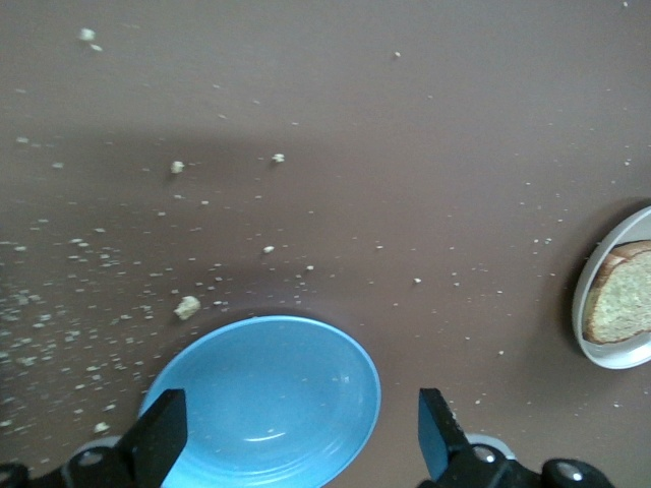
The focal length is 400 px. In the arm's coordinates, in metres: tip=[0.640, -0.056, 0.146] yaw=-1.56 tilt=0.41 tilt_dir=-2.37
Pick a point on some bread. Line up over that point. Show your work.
Bread: at (620, 304)
Spot straight below the gripper: (257, 259)
Error right in the picture: about 0.366 m
Error up in the picture: about -0.095 m
Picture right, in the arm's axes = (cos(yaw), sin(yaw)) = (cos(-1.56), sin(-1.56)) = (0.011, -1.000)
Picture up, in the arm's axes = (-sin(yaw), cos(yaw)) = (1.000, 0.011)
Move = error right * picture right + error up * picture up = 0.366 * (0.011, -1.000) + (-0.095) * (1.000, 0.011) = (-0.091, -0.367) m
Goal = tip + move = (0.640, -0.056) + (-0.091, -0.367) = (0.549, -0.423) m
Distance to move = sqrt((-0.091)^2 + (-0.367)^2) = 0.378 m
Already lined up (within 0.02 m)? 0.378 >= 0.02, so no
